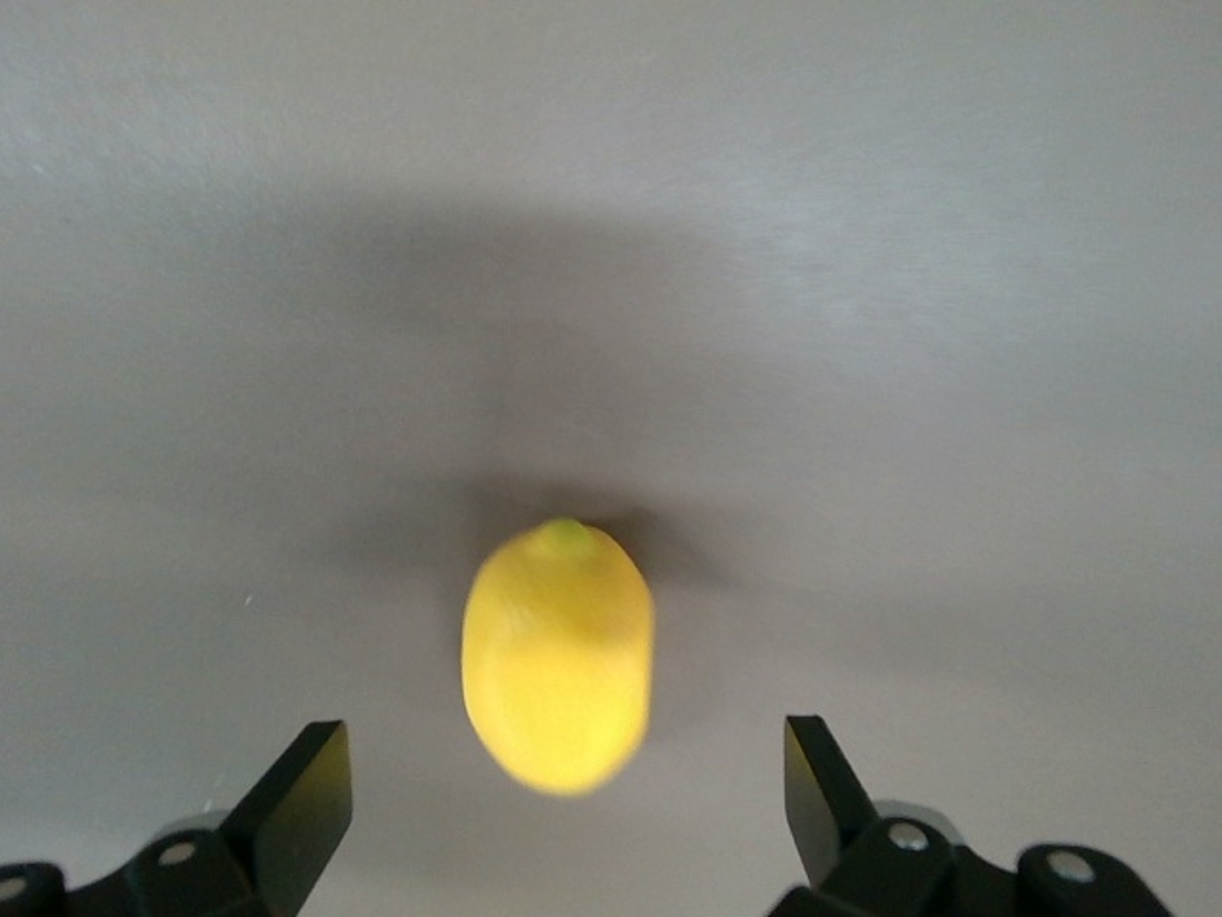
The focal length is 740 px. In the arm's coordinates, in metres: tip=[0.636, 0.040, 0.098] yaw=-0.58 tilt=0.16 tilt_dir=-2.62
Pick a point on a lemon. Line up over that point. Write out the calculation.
Lemon: pixel (558, 625)
Spot straight below the gripper: (589, 621)
Gap right in the picture: about -0.008 m
Gap up in the picture: about 0.000 m
Picture right, in the arm's axes = (cos(yaw), sin(yaw)) = (cos(-0.58), sin(-0.58)) = (0.836, -0.548)
Picture up, in the arm's axes = (-sin(yaw), cos(yaw)) = (0.548, 0.836)
Move = gap right * picture right + gap up * picture up = -0.008 * (0.836, -0.548) + 0.000 * (0.548, 0.836) = (-0.007, 0.004) m
New position = tip + move = (0.636, 0.040) + (-0.007, 0.004) = (0.629, 0.044) m
Distance to move = sqrt((-0.007)^2 + 0.004^2) = 0.008 m
Lined up already (within 0.02 m)? 0.008 < 0.02, so yes
